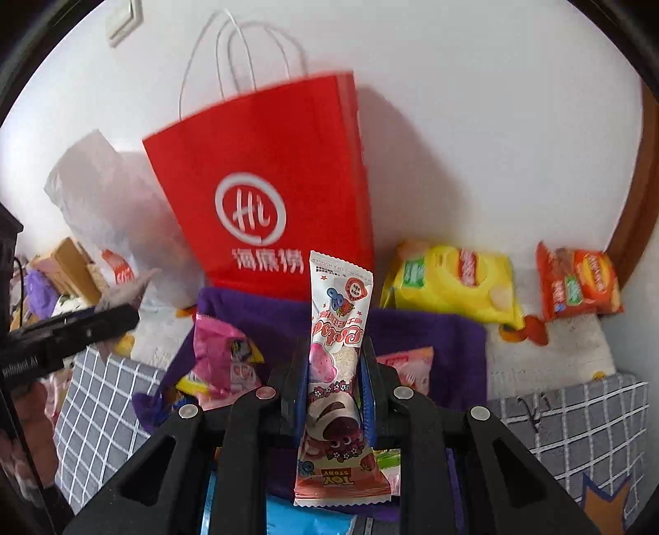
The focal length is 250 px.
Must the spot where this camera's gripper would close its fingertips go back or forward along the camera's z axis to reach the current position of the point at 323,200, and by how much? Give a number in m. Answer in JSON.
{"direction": "forward", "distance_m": 0.086}

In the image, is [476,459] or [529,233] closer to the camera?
[476,459]

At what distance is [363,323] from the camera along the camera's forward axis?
0.11 meters

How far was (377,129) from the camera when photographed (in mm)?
254

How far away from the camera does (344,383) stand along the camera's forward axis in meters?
0.10

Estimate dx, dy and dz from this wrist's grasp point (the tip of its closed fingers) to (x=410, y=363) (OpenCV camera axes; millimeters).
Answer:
(71, 43, 97)

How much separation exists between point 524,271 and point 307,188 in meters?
0.36

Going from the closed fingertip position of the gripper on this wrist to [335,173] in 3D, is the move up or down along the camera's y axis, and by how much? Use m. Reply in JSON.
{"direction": "up", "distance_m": 0.122}

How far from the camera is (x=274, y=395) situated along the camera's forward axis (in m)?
0.08

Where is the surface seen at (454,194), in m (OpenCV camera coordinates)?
(0.156, -0.112, 0.291)

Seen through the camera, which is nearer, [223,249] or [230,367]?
[230,367]

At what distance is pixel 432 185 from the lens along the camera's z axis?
0.954 feet

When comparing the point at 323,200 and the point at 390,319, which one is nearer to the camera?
the point at 323,200

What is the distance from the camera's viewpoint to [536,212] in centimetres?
27.1

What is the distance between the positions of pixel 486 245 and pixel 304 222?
27.3 centimetres

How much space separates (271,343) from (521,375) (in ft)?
0.99

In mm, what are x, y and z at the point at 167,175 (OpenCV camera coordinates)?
(-187, -117, 222)

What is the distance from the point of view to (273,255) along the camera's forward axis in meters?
0.28

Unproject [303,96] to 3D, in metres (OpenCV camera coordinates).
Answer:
(-0.023, -0.135, 0.150)

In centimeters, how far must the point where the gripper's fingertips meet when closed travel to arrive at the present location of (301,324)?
17.9

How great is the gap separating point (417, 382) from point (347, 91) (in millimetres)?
261

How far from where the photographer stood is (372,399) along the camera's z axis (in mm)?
79

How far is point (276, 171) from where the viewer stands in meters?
0.20

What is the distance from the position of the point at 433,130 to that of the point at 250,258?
265 mm

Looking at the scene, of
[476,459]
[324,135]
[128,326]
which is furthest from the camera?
[324,135]

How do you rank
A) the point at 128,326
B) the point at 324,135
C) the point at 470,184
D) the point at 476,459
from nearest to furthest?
the point at 476,459
the point at 128,326
the point at 324,135
the point at 470,184

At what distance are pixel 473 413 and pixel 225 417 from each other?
3.23 inches
